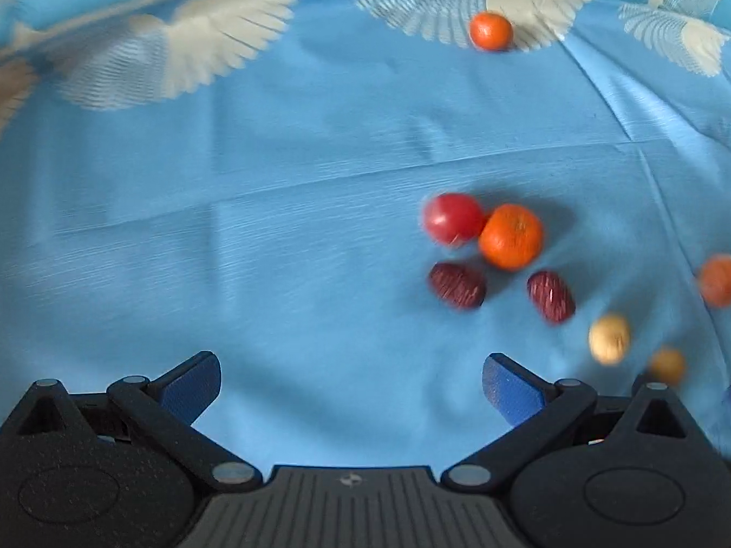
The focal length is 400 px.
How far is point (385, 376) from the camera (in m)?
0.193
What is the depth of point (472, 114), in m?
0.260
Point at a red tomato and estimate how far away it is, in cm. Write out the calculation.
Location: (451, 218)
Edge pixels: (422, 219), (487, 219)
Span in the image = 487 − 422 = 65 px
True span ≈ 3.6 cm
Depth = focal length × true span / span in the image = 400 × 3.6 / 65 = 22.2 cm
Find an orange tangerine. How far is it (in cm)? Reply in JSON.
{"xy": [511, 237], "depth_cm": 20.1}
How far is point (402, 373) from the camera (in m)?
0.194
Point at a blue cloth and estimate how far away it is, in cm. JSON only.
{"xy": [204, 249], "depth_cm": 22.0}
